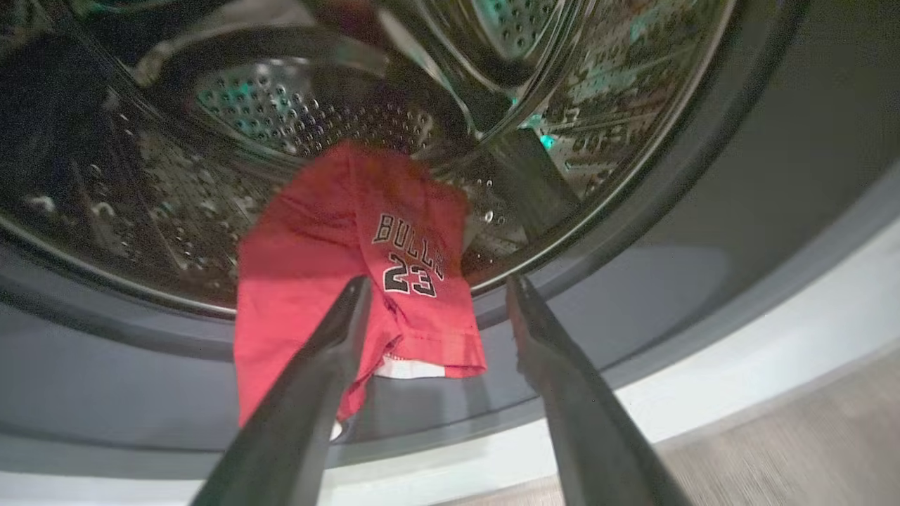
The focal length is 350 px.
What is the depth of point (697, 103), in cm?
14.1
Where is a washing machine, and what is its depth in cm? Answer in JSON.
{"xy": [774, 322], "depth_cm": 16.3}
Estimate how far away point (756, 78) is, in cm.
11.4
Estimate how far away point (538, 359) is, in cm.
8.0
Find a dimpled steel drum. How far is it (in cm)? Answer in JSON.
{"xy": [317, 119], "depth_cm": 41.4}
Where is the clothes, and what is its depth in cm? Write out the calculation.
Pixel: (317, 246)
Endpoints: (238, 289), (462, 273)
Apparent size = sqrt((462 - 238)^2 + (289 - 273)^2) = 225 px
Physical size ≈ 13.2 cm
Distance = focal length * physical size / apparent size = 350 * 13.2 / 225 = 20.5 cm
